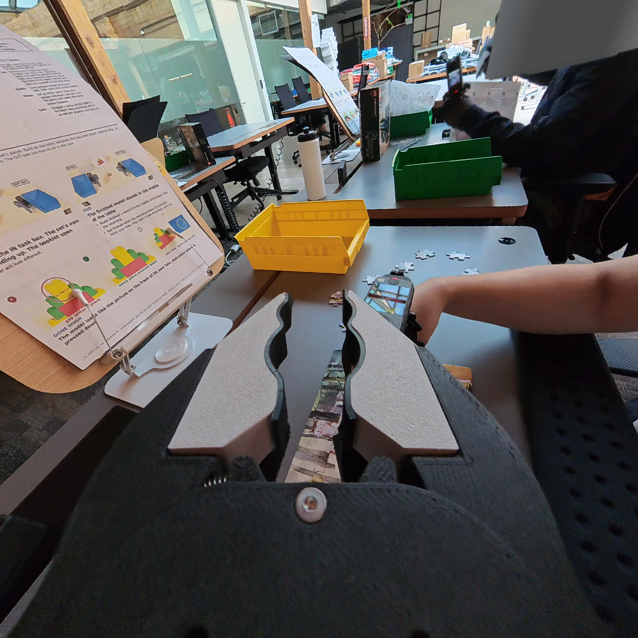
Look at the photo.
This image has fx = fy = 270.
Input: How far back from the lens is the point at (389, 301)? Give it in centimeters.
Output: Maybe 24.5 cm.
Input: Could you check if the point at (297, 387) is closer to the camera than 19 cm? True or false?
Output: false
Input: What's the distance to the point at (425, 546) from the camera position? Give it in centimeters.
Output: About 4.5 cm.
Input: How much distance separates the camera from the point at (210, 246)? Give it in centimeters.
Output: 49.2 cm, roughly.
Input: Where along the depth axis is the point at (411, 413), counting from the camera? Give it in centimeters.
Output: Close to 7.2 cm.
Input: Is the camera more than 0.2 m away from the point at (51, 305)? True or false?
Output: true
